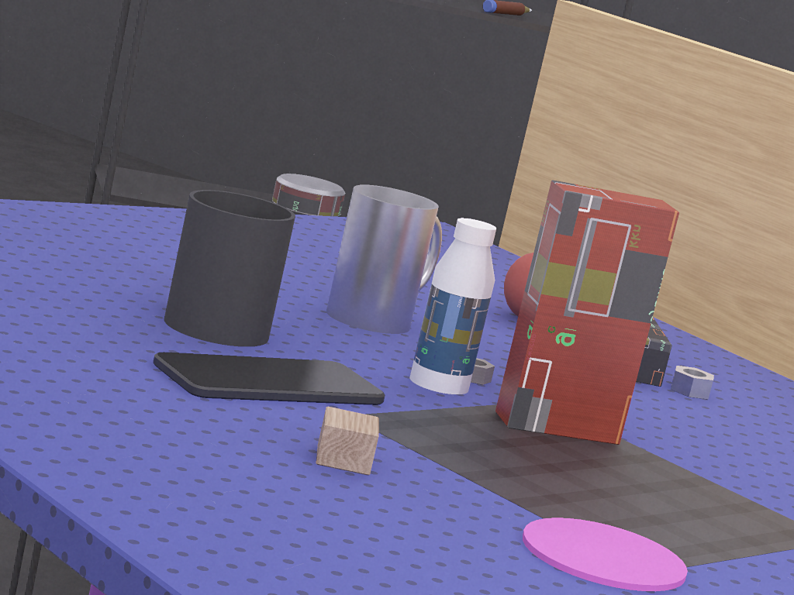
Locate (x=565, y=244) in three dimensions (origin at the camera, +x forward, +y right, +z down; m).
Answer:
(1.557, 0.121, -0.038)

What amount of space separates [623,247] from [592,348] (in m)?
0.08

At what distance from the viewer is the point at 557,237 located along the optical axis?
1.55 m

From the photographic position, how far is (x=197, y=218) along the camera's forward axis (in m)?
1.63

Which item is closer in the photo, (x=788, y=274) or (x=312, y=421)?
(x=312, y=421)

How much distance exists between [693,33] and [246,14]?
4.051ft

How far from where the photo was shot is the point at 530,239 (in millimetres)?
2333

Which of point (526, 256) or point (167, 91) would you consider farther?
point (167, 91)

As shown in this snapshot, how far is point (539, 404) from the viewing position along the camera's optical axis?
1.59 m

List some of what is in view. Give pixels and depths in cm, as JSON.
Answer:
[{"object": "phone", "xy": [267, 379], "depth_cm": 154.4}, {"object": "box", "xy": [586, 312], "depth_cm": 157.5}]

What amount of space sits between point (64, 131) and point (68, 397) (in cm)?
452.0

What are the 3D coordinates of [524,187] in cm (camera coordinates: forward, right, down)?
(234.1, 13.7, -11.8)

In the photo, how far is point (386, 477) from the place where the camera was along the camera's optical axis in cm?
141.4

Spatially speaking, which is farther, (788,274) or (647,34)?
(647,34)

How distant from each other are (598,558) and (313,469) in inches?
7.64

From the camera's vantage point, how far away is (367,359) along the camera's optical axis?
5.540ft

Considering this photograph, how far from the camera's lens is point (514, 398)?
1583mm

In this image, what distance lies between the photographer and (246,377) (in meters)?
1.54
